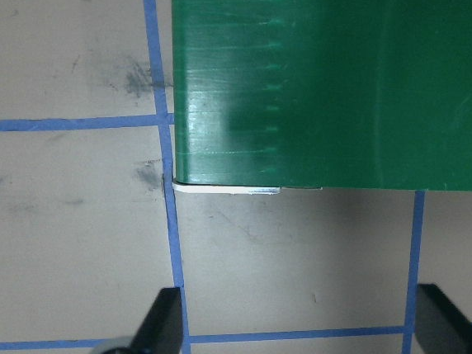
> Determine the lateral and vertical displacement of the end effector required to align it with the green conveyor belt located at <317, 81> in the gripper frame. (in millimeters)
25 mm right, then 100 mm up
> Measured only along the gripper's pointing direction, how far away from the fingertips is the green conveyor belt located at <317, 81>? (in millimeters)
124 mm
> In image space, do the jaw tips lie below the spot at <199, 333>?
no
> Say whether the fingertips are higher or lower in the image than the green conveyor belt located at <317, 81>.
lower
